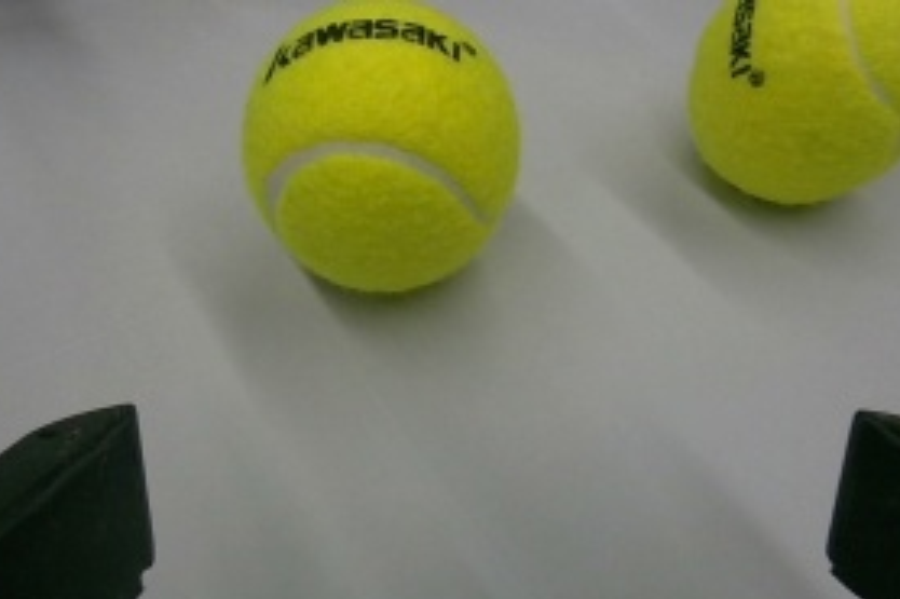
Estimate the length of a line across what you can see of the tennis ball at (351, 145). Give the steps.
True size ~ 6.0 cm
Edges: (244, 145), (516, 145)
Size in the image = 516 - 244 = 272 px
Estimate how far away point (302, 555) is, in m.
0.15
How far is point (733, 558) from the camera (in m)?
0.15
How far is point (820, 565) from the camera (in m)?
0.15
